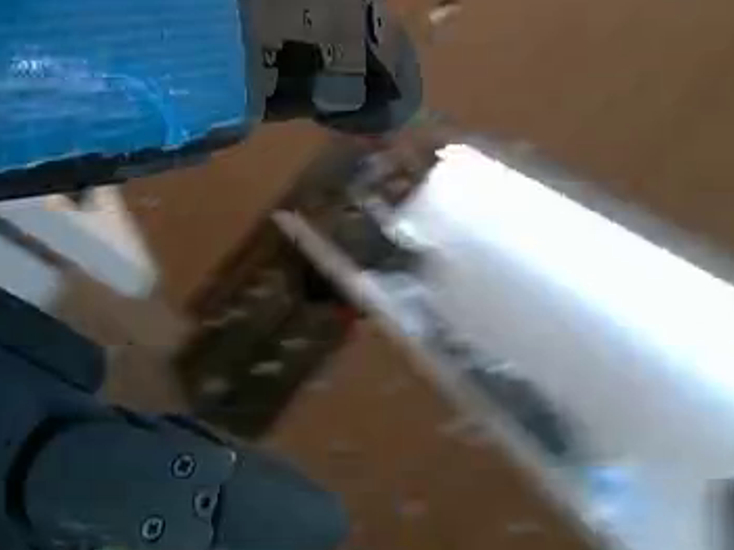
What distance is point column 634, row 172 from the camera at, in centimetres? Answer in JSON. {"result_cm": 263.0}
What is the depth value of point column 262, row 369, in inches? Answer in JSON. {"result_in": 113.7}
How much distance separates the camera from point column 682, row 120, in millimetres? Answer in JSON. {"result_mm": 2623}
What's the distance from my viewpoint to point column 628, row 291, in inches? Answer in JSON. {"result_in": 98.0}
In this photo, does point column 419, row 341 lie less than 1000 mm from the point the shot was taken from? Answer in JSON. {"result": false}
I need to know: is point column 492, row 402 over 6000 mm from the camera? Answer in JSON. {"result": false}
